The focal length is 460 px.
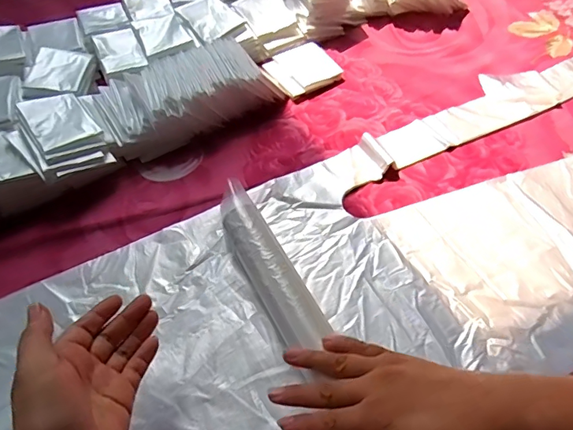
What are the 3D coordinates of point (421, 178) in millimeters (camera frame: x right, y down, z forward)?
(148, -40, 496)

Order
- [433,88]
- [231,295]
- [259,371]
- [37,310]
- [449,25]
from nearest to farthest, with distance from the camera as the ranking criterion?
[37,310] < [259,371] < [231,295] < [433,88] < [449,25]

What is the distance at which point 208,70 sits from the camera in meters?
0.53

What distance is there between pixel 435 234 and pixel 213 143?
27.1 cm

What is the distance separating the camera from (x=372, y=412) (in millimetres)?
301

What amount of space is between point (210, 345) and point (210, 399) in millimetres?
44

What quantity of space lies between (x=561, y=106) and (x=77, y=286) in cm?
57.3

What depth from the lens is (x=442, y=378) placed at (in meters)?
0.30

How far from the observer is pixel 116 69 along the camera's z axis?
1.853ft

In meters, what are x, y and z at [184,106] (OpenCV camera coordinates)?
(-0.114, -0.122, 0.514)

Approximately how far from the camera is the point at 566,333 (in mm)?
384

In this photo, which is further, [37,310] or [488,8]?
[488,8]

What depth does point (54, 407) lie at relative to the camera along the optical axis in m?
0.25

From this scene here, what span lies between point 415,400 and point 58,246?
0.37m

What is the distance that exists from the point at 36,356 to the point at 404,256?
0.31m

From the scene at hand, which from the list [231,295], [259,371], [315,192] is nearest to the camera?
[259,371]

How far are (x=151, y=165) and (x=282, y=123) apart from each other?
0.531 ft

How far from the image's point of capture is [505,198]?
1.529 feet

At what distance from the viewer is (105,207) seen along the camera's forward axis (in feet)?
1.62

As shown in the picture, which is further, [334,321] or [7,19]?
[7,19]

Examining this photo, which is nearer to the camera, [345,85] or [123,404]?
[123,404]

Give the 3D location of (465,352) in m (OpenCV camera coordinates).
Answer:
(0.151, 0.116, 0.381)

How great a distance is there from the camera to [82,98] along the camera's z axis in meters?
0.53
